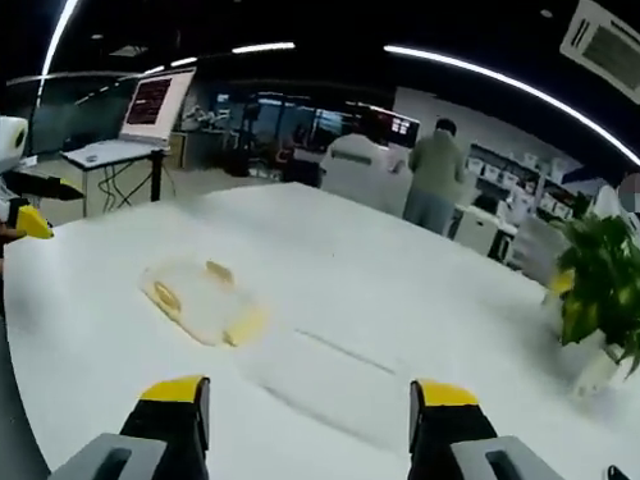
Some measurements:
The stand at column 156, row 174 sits 80.3 centimeters from the camera.
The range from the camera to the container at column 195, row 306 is 31.8 centimeters.
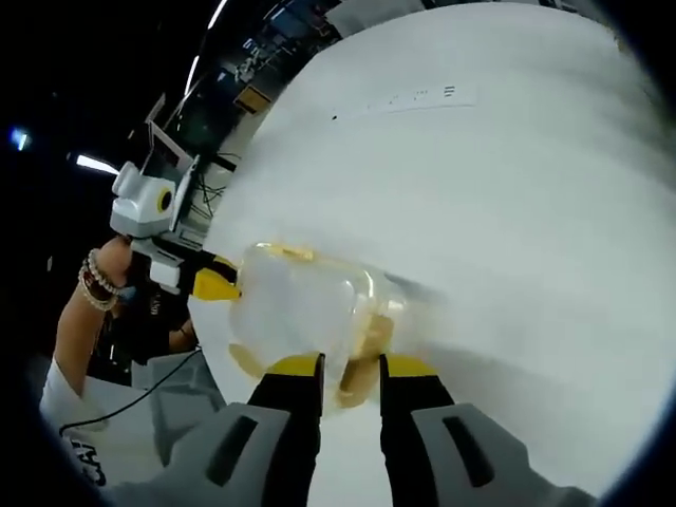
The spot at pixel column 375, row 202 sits 23.9 centimeters from the camera.
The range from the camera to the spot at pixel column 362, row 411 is 17.4 centimeters.
